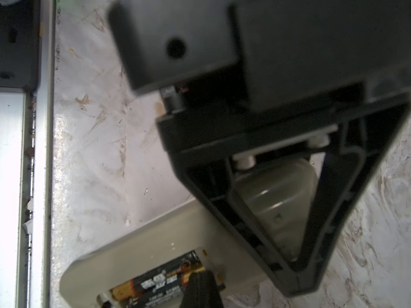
the aluminium rail at pixel (5,203) to the remote control at pixel (153,246) dist:
6.5 in
the remote control at pixel (153,246) distance from lens:
3.6 in
the marbled table at pixel (99,138) distance from viewpoint:
7.9 in
the surface at (136,145) camera depth:
8.3 in
lens-to-aluminium rail at pixel (5,203) distance:
6.8 in
